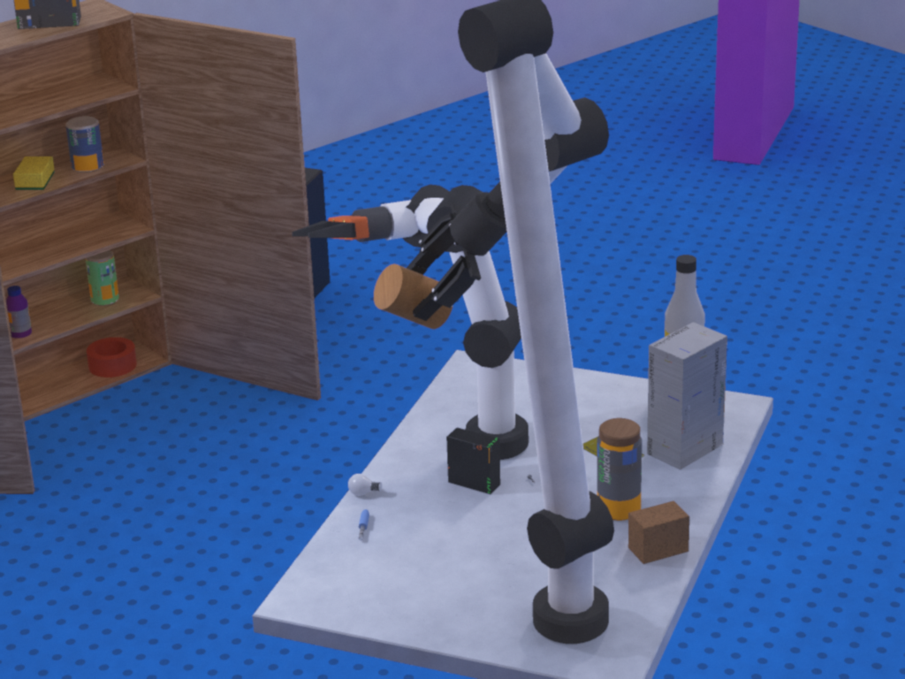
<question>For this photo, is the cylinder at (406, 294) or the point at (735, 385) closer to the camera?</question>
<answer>The cylinder at (406, 294)</answer>
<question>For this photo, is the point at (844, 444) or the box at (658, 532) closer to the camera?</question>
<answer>The box at (658, 532)</answer>
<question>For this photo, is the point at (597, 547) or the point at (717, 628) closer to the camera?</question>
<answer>The point at (597, 547)</answer>
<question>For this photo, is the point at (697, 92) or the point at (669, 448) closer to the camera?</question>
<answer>The point at (669, 448)</answer>
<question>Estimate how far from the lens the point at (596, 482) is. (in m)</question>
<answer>2.75 m</answer>
